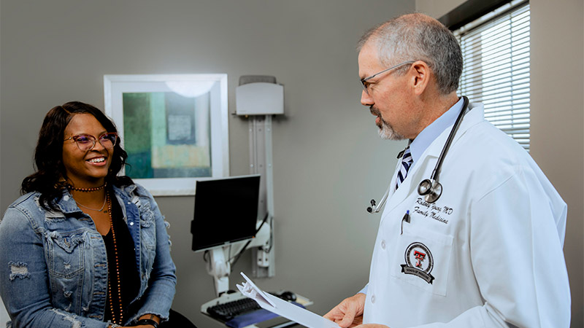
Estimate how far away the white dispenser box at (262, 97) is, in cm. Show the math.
Endpoints: (235, 98), (284, 98)
Physical size ~ 30.7 cm
Apparent size = 284 - 235 = 49 px
Focal length ~ 430 px
Distance = focal length * physical size / apparent size = 430 * 30.7 / 49 = 269.4 cm
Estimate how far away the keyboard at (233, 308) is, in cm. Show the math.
Endpoints: (210, 316), (253, 300)
Physical size ~ 24.2 cm
Apparent size = sqrt((253 - 210)**2 + (316 - 300)**2) = 46 px
Distance = focal length * physical size / apparent size = 430 * 24.2 / 46 = 226.2 cm
